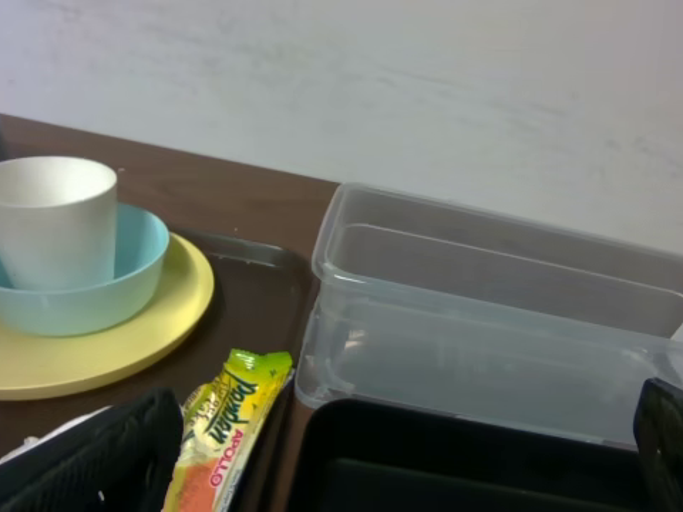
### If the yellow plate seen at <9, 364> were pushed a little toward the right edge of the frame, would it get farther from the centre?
No.

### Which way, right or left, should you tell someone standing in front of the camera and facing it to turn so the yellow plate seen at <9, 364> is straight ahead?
Right.

